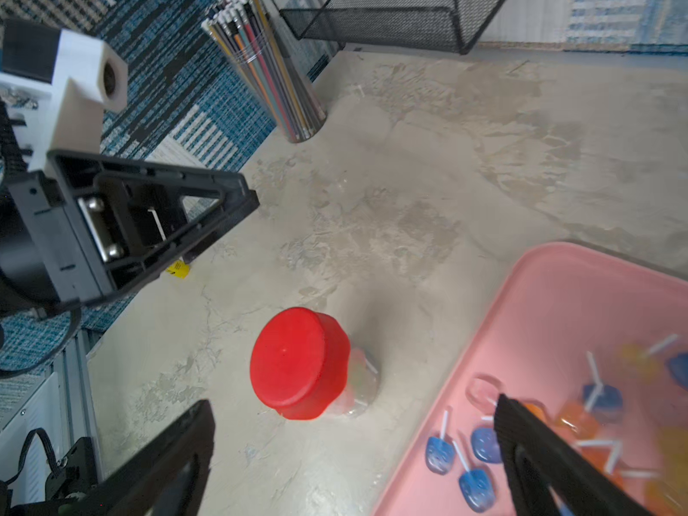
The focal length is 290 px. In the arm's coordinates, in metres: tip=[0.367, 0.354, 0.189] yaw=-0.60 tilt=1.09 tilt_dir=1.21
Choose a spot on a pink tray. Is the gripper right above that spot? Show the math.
Pink tray: pixel (577, 302)
Where the gripper would land: (445, 441)
Error right in the picture ~ 0.116 m
Error up in the picture ~ 0.088 m
Picture right, in the arm's axes = (cos(yaw), sin(yaw)) = (cos(-0.60), sin(-0.60)) = (0.825, -0.565)
Picture up, in the arm's axes = (-sin(yaw), cos(yaw)) = (0.565, 0.825)
Move = error right * picture right + error up * picture up = 0.116 * (0.825, -0.565) + 0.088 * (0.565, 0.825) = (0.145, 0.007) m
Target = tip + move = (0.367, 0.354) + (0.145, 0.007) = (0.512, 0.361) m
Length of the move = sqrt(0.145**2 + 0.007**2) = 0.145 m
Lined up (within 0.02 m)? 0.145 >= 0.02, so no
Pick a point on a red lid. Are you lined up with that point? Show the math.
Red lid: pixel (299, 360)
Where the gripper would land: (445, 441)
Error right in the picture ~ -0.072 m
Error up in the picture ~ 0.040 m
Picture right, in the arm's axes = (cos(yaw), sin(yaw)) = (cos(-0.60), sin(-0.60)) = (0.825, -0.565)
Picture up, in the arm's axes = (-sin(yaw), cos(yaw)) = (0.565, 0.825)
Move = error right * picture right + error up * picture up = -0.072 * (0.825, -0.565) + 0.040 * (0.565, 0.825) = (-0.037, 0.074) m
Target = tip + move = (0.367, 0.354) + (-0.037, 0.074) = (0.330, 0.428) m
Length of the move = sqrt((-0.037)**2 + 0.074**2) = 0.083 m
Lined up (within 0.02 m)? 0.083 >= 0.02, so no
